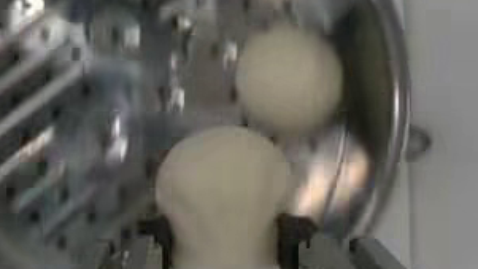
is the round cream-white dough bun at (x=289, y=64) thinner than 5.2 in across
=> Yes.
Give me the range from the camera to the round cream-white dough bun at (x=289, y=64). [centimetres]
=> Approx. 34.1 cm.
